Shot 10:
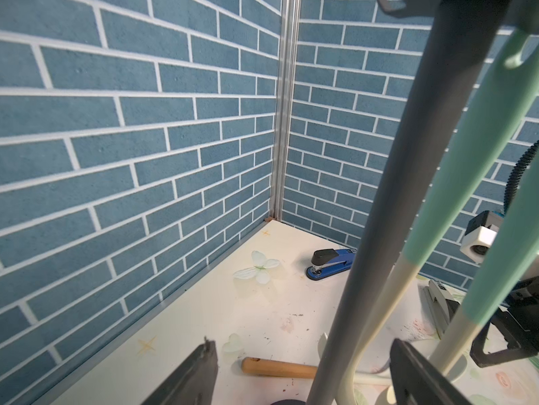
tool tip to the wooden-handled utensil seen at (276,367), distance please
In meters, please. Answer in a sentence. The Euclidean distance from the gripper fingertips to the wooden-handled utensil seen at (276,367) is 0.305 m.
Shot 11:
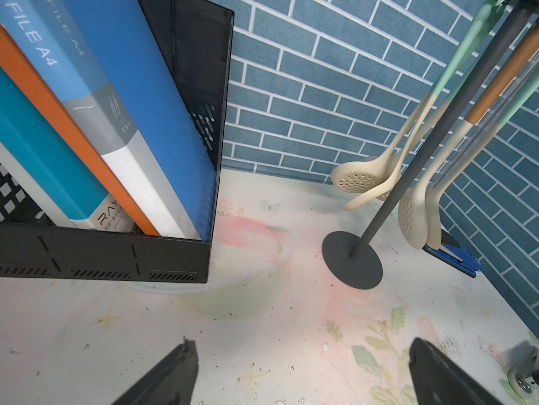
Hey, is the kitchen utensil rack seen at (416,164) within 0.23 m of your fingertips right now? No.
